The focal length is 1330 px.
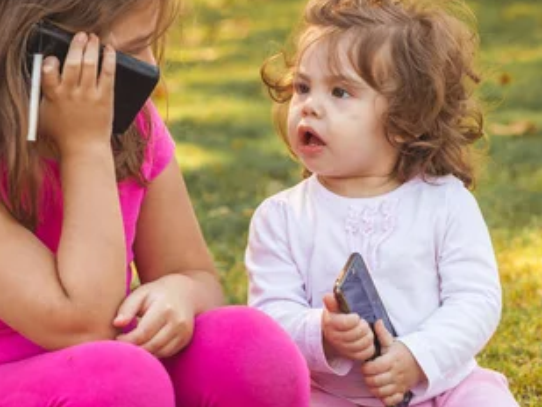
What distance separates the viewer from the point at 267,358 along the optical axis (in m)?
2.12

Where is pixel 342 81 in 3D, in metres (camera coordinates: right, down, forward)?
(0.13, -0.23, 2.49)

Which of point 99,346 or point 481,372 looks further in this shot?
point 481,372

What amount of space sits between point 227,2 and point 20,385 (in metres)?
6.21

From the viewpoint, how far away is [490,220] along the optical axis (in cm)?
397

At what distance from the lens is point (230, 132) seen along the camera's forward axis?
5206mm

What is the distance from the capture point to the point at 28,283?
82.5 inches

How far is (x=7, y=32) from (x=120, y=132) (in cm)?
28

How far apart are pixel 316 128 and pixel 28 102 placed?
0.58m

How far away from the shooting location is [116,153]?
2363 millimetres

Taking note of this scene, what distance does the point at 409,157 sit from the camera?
8.34 ft

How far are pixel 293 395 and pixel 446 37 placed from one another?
81 cm

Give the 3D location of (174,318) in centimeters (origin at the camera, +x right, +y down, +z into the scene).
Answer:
(-16, 19, 219)

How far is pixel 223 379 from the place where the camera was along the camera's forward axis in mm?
2122

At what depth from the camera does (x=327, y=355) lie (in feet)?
7.80

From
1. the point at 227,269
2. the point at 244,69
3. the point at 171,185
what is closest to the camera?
the point at 171,185

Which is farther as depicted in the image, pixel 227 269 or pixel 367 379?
pixel 227 269

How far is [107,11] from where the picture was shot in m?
2.20

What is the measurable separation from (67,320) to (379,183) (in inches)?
28.3

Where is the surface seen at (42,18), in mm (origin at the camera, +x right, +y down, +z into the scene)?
(-372, -302, 2156)

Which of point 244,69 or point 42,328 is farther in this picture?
point 244,69

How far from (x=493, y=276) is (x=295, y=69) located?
541mm

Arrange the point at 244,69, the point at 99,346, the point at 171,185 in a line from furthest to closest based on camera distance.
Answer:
the point at 244,69 → the point at 171,185 → the point at 99,346
